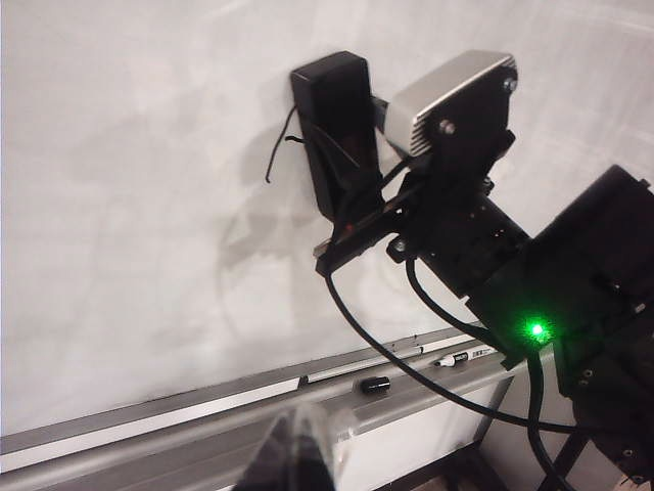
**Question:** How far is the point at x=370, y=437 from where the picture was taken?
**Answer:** 1312 millimetres

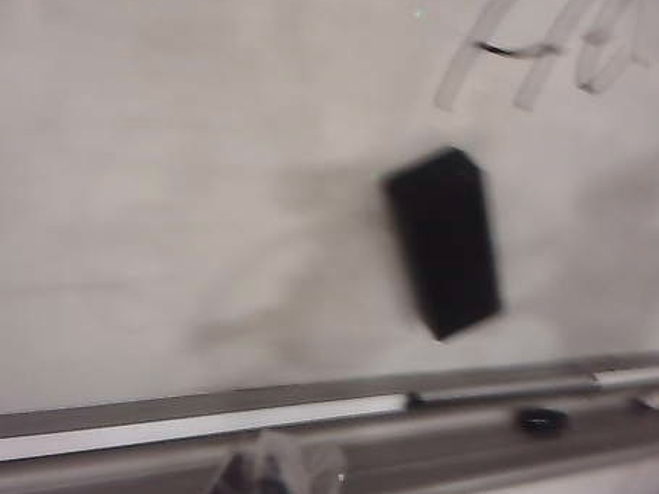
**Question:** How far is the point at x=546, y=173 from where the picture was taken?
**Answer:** 411 millimetres

